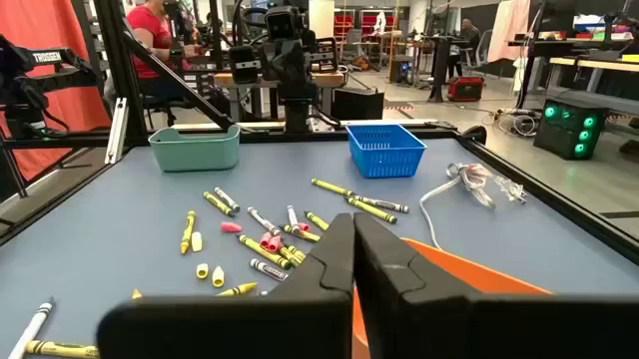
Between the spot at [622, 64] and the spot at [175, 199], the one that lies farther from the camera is the spot at [622, 64].
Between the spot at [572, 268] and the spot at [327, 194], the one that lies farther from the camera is the spot at [327, 194].
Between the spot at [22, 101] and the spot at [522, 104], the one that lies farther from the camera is the spot at [522, 104].
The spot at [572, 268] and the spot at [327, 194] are 309 mm apart.
